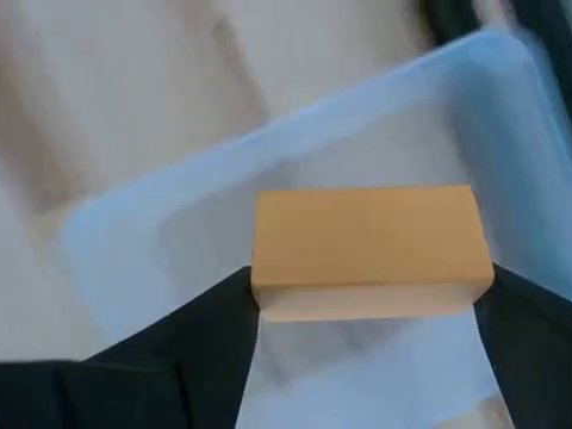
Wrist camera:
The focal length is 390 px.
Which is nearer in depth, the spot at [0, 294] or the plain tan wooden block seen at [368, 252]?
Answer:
plain tan wooden block seen at [368, 252]
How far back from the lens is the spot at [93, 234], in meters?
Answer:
0.20
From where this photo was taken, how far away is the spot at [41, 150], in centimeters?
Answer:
20
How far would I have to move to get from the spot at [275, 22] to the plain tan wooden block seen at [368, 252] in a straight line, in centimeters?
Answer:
14
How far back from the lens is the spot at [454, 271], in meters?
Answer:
0.10
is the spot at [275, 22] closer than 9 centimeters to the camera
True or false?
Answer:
false
